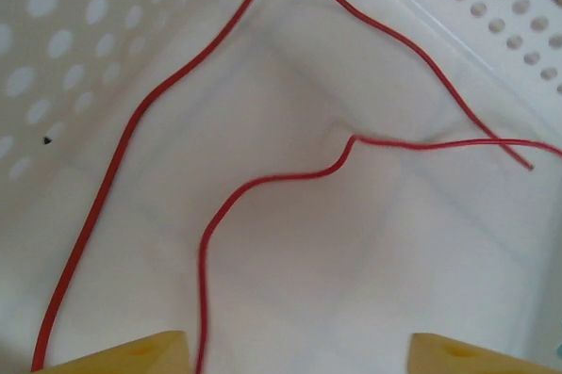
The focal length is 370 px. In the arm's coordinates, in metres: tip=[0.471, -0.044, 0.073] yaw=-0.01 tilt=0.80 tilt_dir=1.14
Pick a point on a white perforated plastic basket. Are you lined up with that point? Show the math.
White perforated plastic basket: at (460, 245)
Spot straight below the gripper: (237, 336)
Offset right in the picture ≈ 0.119 m
Offset up in the picture ≈ 0.043 m
Picture right, in the arm's axes = (cos(yaw), sin(yaw)) = (cos(-0.01), sin(-0.01)) = (1.000, -0.010)
Picture up, in the arm's axes = (-sin(yaw), cos(yaw)) = (0.010, 1.000)
Move = offset right * picture right + offset up * picture up = 0.119 * (1.000, -0.010) + 0.043 * (0.010, 1.000) = (0.119, 0.042) m
Target = tip + move = (0.471, -0.044) + (0.119, 0.042) = (0.590, -0.002) m
Distance to move = sqrt(0.119^2 + 0.042^2) = 0.126 m
Lined up (within 0.02 m)? 0.126 >= 0.02, so no
